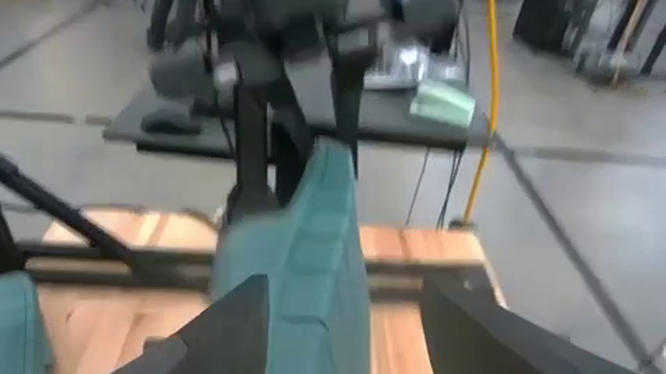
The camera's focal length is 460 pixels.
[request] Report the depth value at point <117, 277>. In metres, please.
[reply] The camera is 0.662 metres from point <117, 277>.
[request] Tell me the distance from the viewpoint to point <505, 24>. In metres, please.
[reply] Around 5.360 metres.
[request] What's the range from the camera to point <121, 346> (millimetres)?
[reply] I'd estimate 584 millimetres.
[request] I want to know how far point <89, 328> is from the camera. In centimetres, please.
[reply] Depth: 60.2 centimetres.
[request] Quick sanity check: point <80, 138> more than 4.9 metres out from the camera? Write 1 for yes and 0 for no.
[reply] 0
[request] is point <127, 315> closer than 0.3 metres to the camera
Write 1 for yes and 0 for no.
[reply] 0
